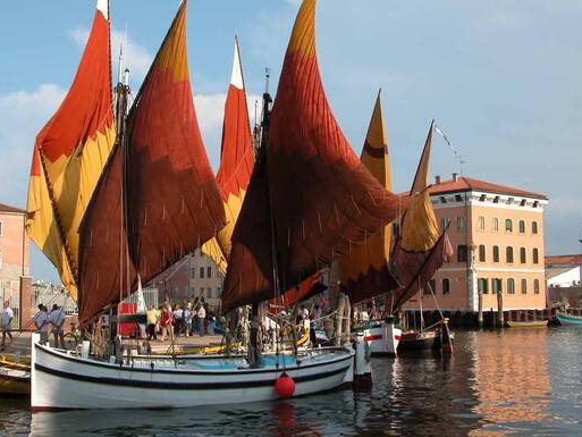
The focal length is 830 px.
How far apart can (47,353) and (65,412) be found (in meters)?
1.54

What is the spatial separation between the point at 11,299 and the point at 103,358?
39.1 m

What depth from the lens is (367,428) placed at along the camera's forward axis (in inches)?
724

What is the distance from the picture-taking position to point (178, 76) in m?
22.6

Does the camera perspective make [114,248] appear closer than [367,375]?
Yes

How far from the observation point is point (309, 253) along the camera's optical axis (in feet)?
79.0

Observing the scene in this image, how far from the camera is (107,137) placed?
987 inches

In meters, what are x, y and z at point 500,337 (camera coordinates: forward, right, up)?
(55.90, 14.07, -7.98)

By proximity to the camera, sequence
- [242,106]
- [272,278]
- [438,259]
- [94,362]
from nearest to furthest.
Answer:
[94,362], [272,278], [242,106], [438,259]

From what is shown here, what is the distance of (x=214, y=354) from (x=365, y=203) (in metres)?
6.36

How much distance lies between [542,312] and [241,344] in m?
58.8

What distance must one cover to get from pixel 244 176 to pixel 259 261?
970 centimetres

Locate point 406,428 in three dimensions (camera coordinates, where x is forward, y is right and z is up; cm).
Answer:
(1836, 255, -462)

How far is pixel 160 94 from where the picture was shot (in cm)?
2213

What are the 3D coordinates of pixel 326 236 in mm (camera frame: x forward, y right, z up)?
(23962, 1014, -523)

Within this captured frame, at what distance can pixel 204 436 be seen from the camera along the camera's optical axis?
56.8 feet

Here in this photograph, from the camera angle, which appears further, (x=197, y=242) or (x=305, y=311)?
(x=305, y=311)

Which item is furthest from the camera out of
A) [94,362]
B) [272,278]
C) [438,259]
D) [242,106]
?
[438,259]

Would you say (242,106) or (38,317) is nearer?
(38,317)

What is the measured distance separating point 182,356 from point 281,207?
5192 millimetres

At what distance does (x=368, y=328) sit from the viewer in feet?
127

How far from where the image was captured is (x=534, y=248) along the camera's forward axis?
263 ft

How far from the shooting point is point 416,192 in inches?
1594
